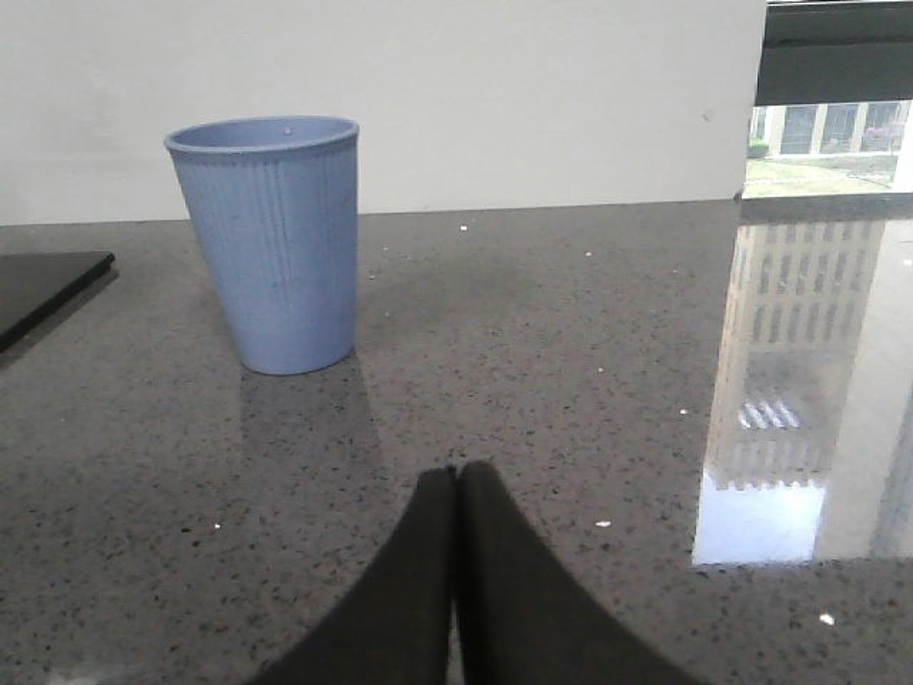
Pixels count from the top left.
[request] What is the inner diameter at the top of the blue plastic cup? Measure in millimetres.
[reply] about 77 millimeters
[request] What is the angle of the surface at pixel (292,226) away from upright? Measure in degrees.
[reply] about 8°
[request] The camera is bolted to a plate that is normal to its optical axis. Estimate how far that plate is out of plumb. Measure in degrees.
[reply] about 26°
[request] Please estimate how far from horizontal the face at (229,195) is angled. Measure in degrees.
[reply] about 82°
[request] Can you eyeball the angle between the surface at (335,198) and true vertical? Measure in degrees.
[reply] about 7°
